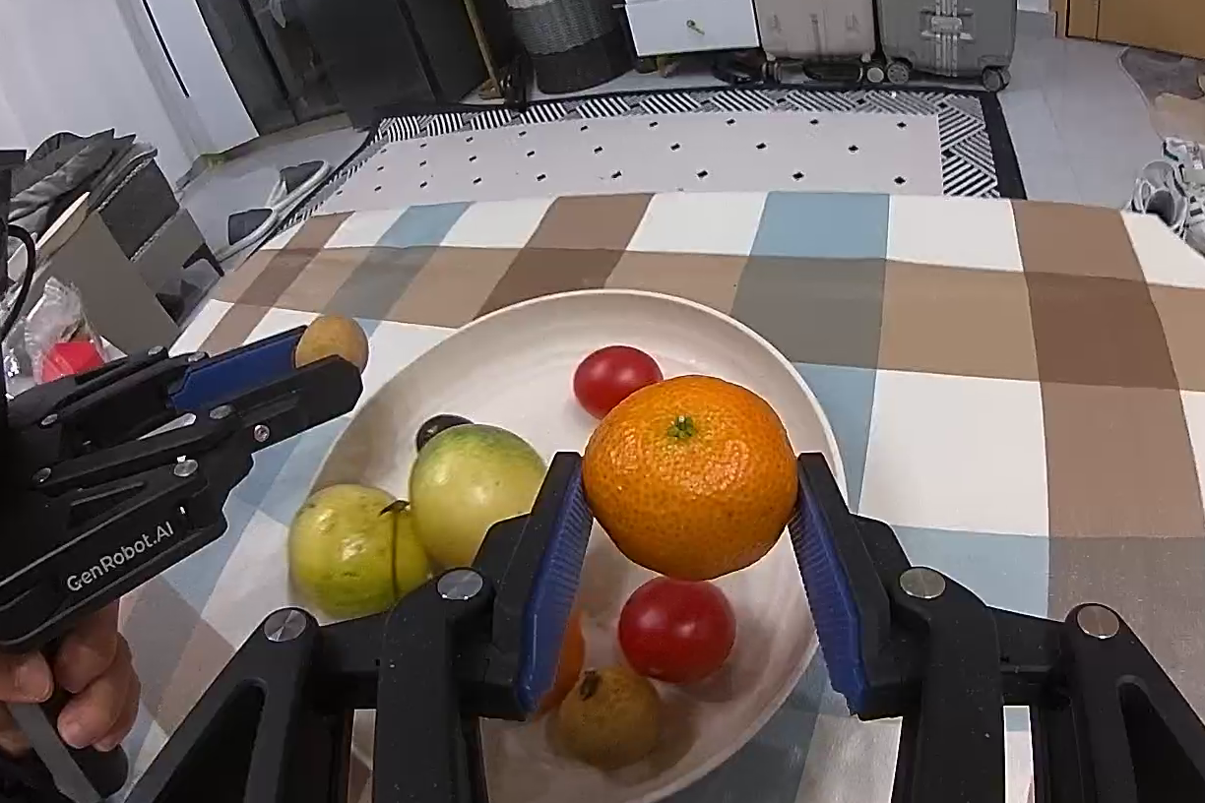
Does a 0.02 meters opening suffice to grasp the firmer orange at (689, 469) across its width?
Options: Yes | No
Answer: No
